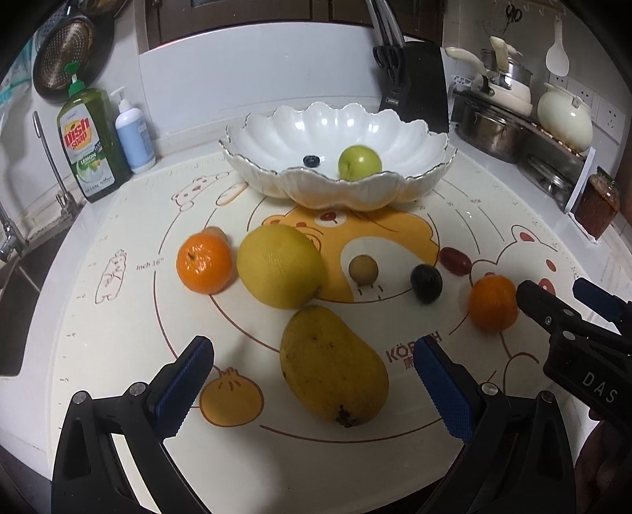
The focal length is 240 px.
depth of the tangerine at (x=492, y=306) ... 13.8 cm.
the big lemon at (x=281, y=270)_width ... 5.0 cm.
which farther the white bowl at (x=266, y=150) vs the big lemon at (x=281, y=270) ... The white bowl.
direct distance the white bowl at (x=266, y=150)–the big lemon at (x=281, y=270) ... 25.1 cm.
